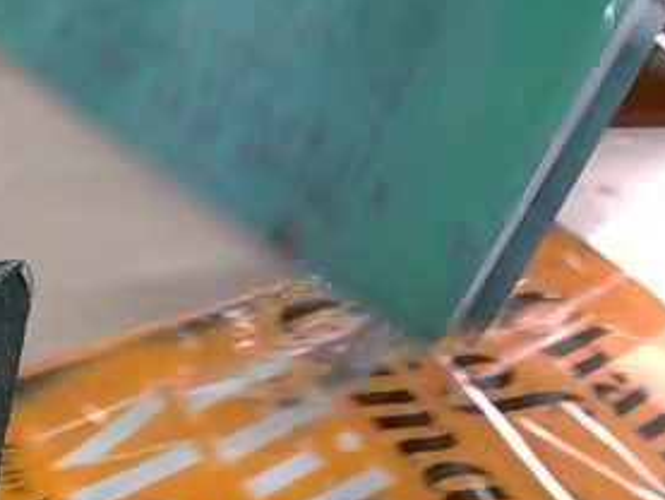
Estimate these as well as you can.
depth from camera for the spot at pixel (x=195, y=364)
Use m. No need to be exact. 0.26 m
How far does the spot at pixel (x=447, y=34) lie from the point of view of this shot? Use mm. 185 mm
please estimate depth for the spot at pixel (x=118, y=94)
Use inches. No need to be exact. 8 in
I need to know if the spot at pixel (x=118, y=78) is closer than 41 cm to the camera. Yep
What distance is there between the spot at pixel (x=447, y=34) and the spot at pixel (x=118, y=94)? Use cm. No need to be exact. 8 cm
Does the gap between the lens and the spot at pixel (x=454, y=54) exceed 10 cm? Yep
